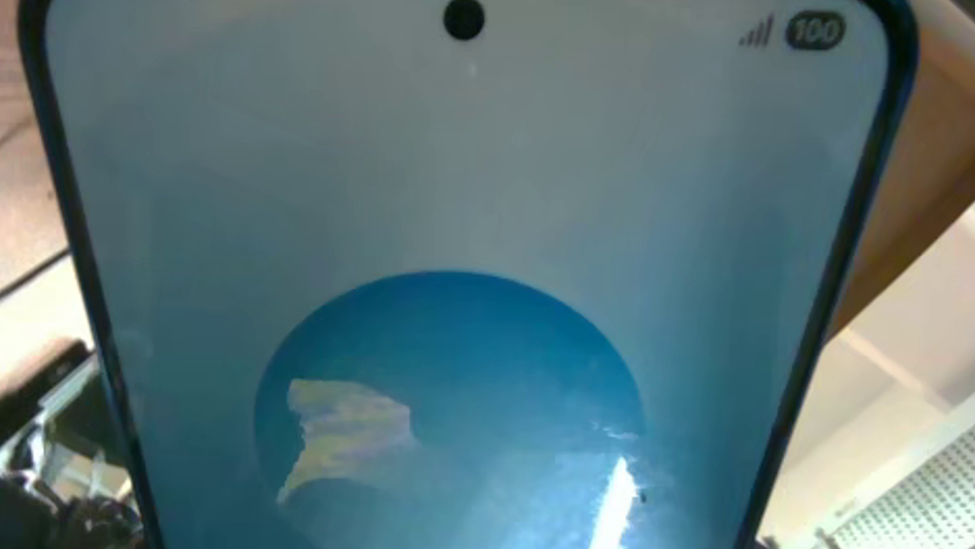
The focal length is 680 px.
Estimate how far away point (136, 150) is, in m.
0.063
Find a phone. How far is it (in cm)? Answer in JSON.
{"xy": [466, 188], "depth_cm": 6.4}
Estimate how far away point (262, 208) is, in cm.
6.5
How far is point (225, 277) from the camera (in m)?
0.069
